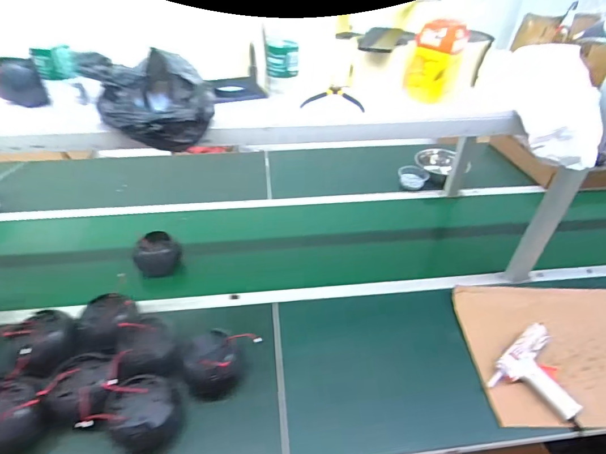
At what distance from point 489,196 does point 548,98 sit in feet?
2.18

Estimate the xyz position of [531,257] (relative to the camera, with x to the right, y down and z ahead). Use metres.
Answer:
(0.598, 0.081, 0.964)

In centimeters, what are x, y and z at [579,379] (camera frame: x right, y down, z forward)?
(61.8, 34.1, 82.3)

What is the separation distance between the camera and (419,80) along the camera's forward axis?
0.75 metres

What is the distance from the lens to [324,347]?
108.2cm

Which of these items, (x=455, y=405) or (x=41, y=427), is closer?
(x=41, y=427)

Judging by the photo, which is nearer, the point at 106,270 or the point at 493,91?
the point at 493,91

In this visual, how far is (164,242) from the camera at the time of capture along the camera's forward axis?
1.03 metres

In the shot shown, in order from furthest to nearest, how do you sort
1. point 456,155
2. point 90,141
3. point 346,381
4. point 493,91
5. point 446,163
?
point 446,163
point 456,155
point 346,381
point 493,91
point 90,141

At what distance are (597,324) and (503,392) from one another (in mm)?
322

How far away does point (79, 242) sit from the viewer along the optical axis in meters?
1.11

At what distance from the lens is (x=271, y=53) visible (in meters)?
0.68

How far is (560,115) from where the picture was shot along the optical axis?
696 mm

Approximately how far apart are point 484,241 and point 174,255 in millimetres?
1181

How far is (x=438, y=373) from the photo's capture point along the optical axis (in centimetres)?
85.4

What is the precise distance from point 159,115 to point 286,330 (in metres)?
0.74

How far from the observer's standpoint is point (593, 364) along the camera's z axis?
83.0 centimetres

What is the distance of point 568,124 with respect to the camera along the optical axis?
26.69 inches

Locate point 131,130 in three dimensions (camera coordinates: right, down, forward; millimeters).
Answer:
(-292, -164, 628)

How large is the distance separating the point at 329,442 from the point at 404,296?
17.73 inches

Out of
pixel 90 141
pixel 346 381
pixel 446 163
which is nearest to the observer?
pixel 90 141

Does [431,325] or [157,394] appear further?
[431,325]

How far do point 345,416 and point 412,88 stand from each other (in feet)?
2.79
